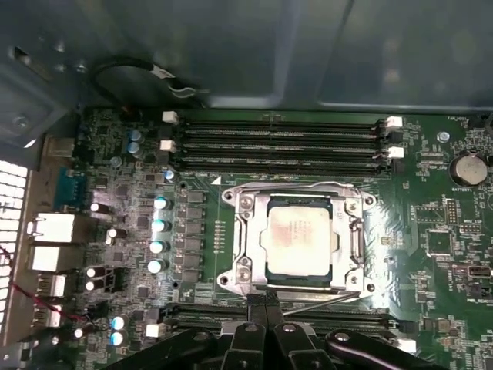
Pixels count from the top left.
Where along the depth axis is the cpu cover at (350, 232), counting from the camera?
19.5 cm
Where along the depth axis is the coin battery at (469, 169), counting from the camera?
19.9 cm
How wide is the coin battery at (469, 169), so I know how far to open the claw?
2.4 cm
